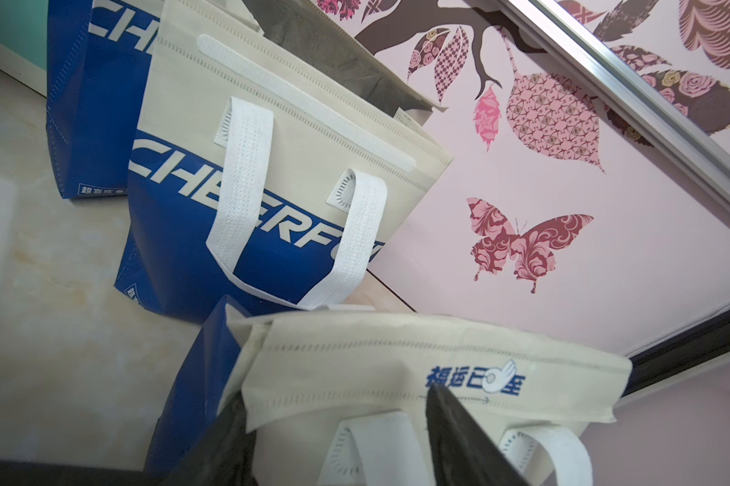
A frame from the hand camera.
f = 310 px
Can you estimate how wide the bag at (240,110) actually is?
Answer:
about 174 millimeters
